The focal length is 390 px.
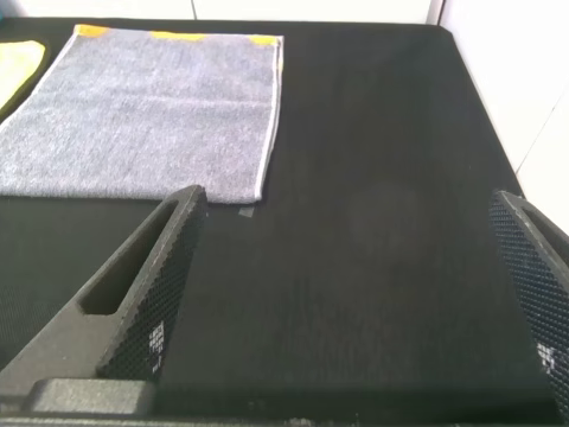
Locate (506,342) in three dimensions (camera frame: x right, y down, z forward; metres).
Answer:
(0.175, 0.101, 0.286)

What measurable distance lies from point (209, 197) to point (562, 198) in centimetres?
34.4

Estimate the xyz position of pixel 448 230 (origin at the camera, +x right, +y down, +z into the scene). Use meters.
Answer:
(0.159, 0.017, 0.360)

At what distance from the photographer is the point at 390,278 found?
0.329m

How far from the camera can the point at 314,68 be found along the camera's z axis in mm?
563

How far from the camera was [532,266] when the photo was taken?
0.094 m

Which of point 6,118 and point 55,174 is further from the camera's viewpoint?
point 6,118

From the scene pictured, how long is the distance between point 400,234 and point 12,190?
396 mm

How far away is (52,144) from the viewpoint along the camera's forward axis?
1.511ft

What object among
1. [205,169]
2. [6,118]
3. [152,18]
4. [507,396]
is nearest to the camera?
[507,396]

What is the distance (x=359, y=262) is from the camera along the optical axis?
1.119 feet

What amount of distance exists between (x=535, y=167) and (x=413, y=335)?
0.774 feet

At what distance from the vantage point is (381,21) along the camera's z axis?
675 millimetres

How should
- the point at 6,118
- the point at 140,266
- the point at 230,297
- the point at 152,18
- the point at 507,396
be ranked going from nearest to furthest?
the point at 140,266
the point at 507,396
the point at 230,297
the point at 6,118
the point at 152,18

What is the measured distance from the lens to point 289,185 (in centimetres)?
40.9

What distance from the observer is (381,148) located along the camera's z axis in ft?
1.447

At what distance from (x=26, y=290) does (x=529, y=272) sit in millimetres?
379

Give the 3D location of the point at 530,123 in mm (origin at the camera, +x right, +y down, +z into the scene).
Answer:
(266, -97, 394)

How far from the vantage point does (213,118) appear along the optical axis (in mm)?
480

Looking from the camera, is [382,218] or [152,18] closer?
[382,218]

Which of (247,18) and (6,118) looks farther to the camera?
(247,18)

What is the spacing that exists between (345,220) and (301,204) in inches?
1.88

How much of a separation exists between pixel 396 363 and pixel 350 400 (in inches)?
1.75
